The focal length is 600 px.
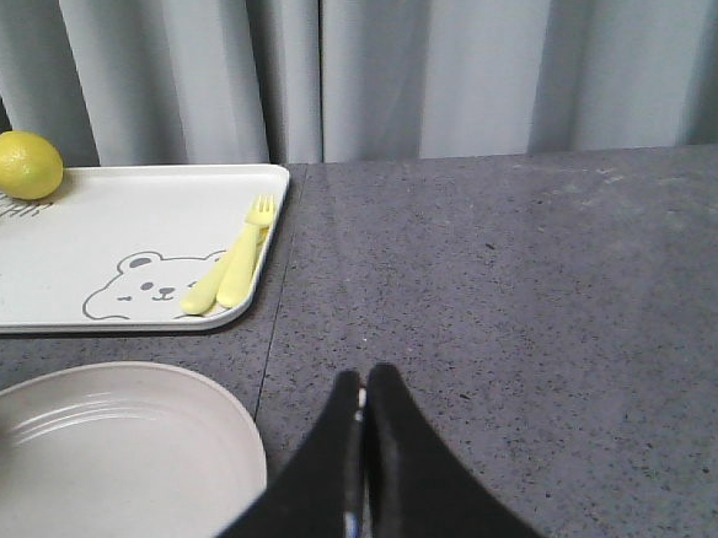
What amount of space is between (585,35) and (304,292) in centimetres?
41.6

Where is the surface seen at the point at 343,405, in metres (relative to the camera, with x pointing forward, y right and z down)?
(0.097, -0.002, 0.022)

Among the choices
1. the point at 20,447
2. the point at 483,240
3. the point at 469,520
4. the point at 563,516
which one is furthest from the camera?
the point at 483,240

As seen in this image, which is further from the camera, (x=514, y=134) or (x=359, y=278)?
(x=514, y=134)

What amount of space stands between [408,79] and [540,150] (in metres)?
0.172

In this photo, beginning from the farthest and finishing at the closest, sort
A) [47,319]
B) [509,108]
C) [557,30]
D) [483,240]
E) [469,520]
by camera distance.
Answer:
[509,108]
[557,30]
[483,240]
[47,319]
[469,520]

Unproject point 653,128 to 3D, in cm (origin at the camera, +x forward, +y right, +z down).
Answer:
(66.6, 32.5, -15.5)

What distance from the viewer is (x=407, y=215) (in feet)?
1.839

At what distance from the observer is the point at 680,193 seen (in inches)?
22.51

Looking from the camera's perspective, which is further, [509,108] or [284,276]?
[509,108]

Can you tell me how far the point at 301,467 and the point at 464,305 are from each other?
0.371 meters

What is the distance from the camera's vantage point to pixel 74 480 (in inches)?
12.87

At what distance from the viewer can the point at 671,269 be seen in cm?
46.9

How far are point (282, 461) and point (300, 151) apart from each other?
411 mm

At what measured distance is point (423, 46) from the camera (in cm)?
62.6

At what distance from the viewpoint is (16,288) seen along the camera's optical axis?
0.480m

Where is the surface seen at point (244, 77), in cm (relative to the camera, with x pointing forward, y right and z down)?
(62.3, -11.9, -19.8)

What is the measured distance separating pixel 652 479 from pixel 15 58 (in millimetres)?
679

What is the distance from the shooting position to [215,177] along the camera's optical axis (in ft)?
2.087

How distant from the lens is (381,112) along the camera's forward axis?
0.660 metres

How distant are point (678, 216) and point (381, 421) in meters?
0.530

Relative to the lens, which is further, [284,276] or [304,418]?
[284,276]

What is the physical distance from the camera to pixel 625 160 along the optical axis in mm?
642
